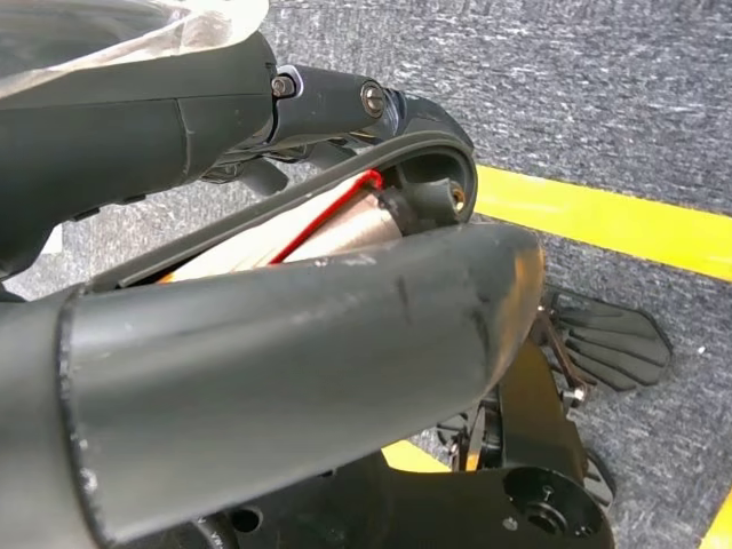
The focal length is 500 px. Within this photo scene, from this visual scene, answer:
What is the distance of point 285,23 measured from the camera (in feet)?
2.570

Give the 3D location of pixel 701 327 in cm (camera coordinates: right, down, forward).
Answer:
(34.9, 5.6, 53.3)

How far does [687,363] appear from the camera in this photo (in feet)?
1.791

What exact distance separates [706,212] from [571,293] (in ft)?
0.509

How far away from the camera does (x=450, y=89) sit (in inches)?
25.66

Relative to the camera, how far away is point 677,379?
55.4cm

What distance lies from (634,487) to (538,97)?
1.556ft

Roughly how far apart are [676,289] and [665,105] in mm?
192

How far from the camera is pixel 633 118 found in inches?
21.19

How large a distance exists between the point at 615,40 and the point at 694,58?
0.077m

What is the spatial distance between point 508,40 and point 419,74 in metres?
0.123

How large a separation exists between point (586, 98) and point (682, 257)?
0.200 metres

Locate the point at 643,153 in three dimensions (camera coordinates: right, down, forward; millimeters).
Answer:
(293, -128, 538)

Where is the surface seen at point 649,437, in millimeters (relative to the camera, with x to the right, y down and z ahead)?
(322, 186, 581)

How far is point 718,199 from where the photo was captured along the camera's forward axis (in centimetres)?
50.7

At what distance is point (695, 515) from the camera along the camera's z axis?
0.569 meters

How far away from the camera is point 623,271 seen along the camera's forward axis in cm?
56.6

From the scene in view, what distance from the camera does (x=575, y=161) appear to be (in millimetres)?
579
